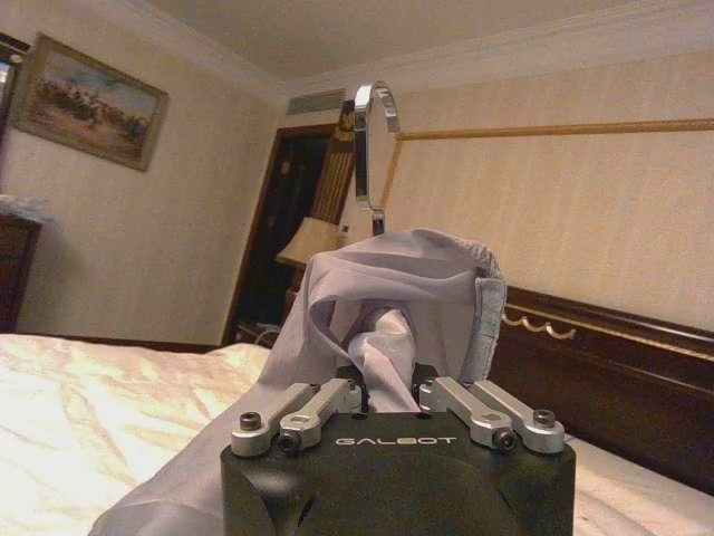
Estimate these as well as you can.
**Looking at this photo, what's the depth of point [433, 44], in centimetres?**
265.8

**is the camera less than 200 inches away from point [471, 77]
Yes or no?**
yes

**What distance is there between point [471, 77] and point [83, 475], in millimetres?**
2564

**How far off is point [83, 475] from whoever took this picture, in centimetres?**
77.8

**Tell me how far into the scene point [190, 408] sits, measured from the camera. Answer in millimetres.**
1215

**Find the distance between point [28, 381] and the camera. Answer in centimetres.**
109.6

